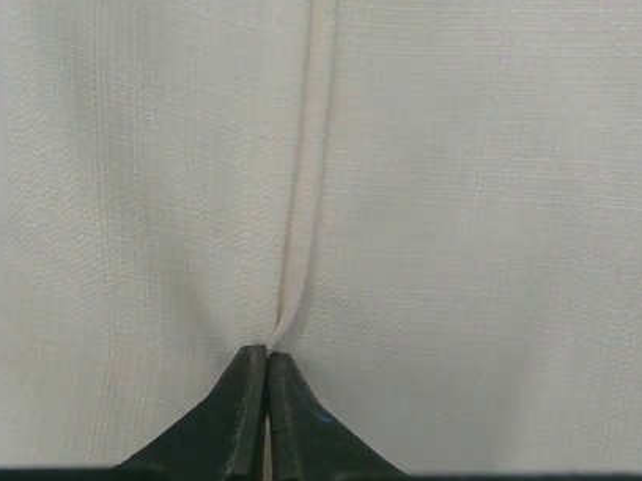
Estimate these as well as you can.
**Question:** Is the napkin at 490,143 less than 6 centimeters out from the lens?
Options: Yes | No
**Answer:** No

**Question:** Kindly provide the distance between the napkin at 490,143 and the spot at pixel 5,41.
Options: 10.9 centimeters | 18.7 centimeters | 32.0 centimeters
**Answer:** 10.9 centimeters

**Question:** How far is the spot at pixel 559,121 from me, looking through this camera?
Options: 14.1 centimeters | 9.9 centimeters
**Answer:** 14.1 centimeters

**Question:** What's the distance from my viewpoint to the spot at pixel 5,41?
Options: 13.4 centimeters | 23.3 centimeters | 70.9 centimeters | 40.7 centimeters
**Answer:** 13.4 centimeters

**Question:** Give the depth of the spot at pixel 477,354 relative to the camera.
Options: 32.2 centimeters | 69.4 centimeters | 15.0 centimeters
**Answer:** 15.0 centimeters

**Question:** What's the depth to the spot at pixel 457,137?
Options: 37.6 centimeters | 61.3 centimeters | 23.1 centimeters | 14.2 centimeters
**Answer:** 14.2 centimeters

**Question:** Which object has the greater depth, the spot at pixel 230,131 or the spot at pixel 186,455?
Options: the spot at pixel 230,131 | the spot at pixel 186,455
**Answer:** the spot at pixel 230,131

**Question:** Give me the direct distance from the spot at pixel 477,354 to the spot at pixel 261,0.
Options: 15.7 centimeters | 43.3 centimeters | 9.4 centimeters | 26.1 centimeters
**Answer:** 9.4 centimeters

